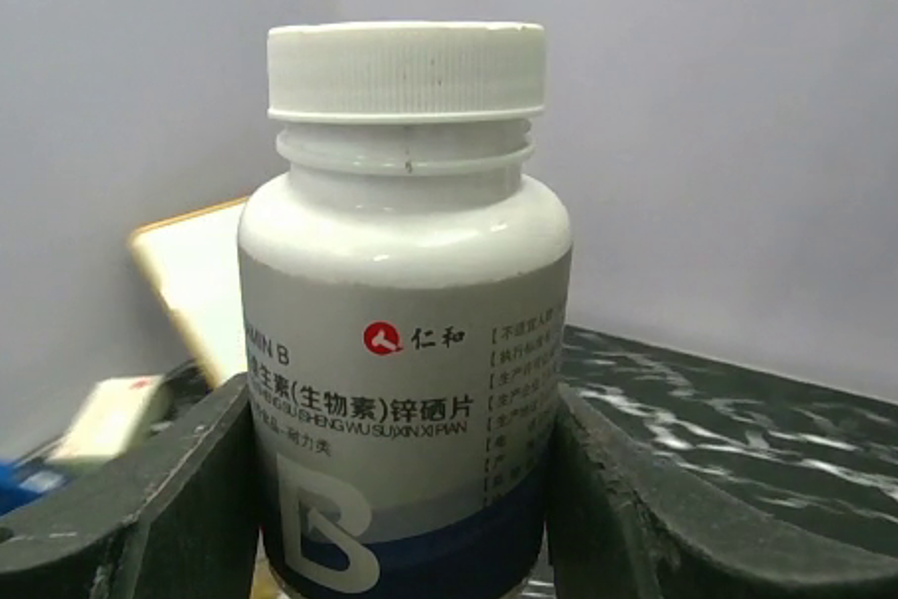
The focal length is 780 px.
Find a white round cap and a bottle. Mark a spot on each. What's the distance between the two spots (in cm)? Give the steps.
White round cap: pixel (380, 72), depth ≈ 9.2 cm
Bottle: pixel (402, 259), depth ≈ 9.5 cm
Difference in the image plane ≈ 2.2 cm
Depth difference = 9.5 - 9.2 = 0.3 cm
Distance = √(difference in the image plane² + depth difference²) = √(2.2² + 0.3²) = 2.2 cm
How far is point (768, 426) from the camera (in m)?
0.63
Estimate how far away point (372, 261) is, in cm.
9.6
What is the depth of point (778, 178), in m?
0.68
